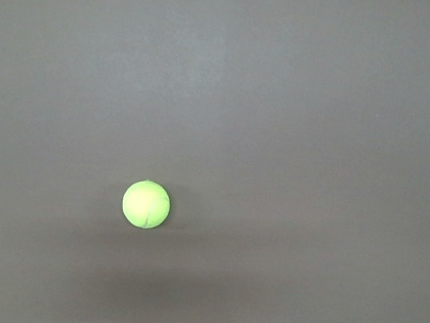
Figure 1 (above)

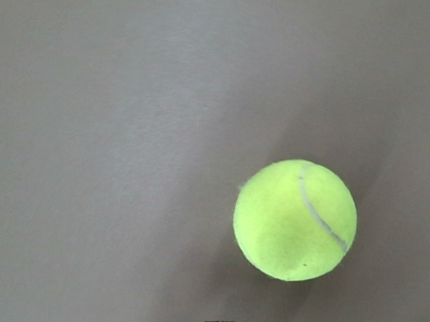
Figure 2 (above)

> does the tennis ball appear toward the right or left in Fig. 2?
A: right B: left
A
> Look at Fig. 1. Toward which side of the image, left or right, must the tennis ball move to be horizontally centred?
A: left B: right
B
